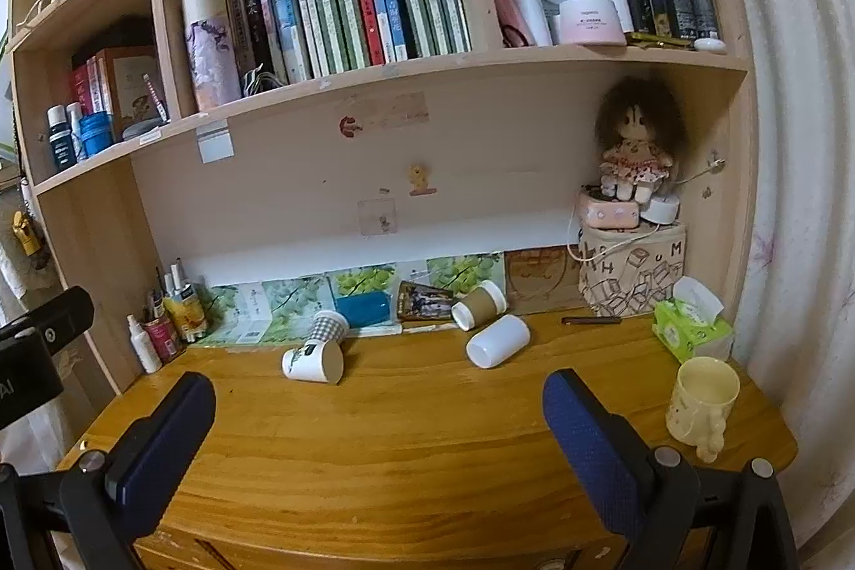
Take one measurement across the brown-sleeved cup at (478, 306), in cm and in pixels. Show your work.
Physical size ≈ 10.2 cm
Edges: (455, 322), (502, 292)
Size in the image = sqrt((502 - 455)^2 + (322 - 292)^2) = 56 px
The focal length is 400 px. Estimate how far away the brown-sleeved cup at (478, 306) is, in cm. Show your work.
Depth = focal length * physical size / size in the image = 400 * 10.2 / 56 = 72.9 cm
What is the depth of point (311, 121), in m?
0.702
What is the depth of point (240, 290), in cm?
85.9
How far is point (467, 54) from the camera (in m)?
0.367
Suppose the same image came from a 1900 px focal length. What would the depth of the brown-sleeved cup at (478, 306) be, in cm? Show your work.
Depth = focal length * physical size / size in the image = 1900 * 10.2 / 56 = 346.1 cm
